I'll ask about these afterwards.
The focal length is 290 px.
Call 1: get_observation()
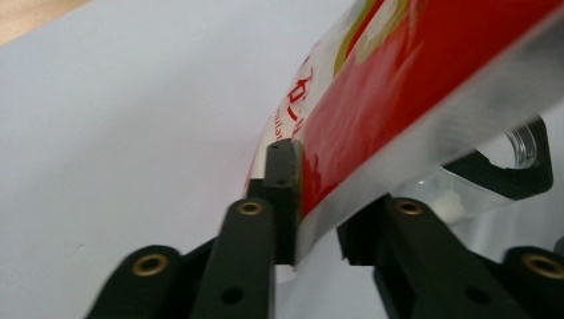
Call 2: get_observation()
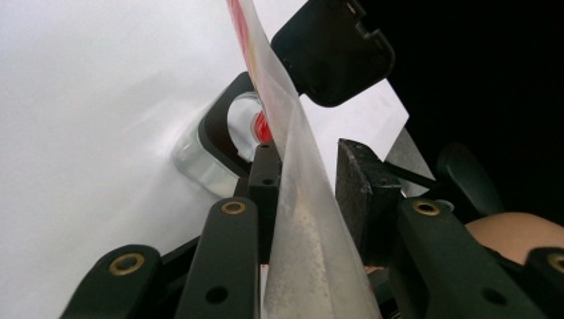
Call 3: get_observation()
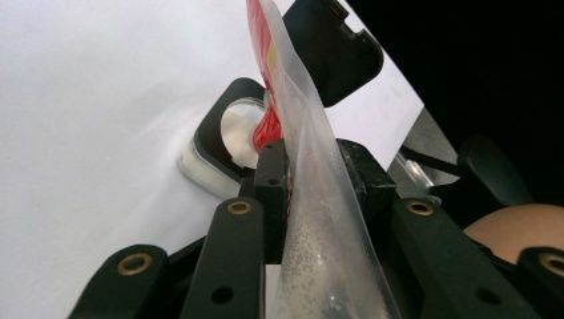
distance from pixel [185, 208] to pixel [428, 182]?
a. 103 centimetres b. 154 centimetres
b
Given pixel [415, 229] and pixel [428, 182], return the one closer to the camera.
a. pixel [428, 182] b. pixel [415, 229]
b
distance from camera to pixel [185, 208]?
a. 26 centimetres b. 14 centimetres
a
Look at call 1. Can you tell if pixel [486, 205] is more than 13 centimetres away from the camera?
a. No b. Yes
b
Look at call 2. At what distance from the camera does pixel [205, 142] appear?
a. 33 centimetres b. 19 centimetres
b
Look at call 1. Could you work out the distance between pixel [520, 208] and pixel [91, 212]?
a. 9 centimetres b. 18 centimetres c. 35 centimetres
c
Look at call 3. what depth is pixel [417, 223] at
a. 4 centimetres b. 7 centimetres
b
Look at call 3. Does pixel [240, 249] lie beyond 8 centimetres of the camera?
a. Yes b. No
b
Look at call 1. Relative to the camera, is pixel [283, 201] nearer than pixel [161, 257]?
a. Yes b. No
b
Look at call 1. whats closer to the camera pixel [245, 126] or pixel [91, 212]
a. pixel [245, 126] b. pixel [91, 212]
b
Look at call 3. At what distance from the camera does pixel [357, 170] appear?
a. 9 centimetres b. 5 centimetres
a
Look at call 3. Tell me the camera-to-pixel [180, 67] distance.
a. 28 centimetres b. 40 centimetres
a
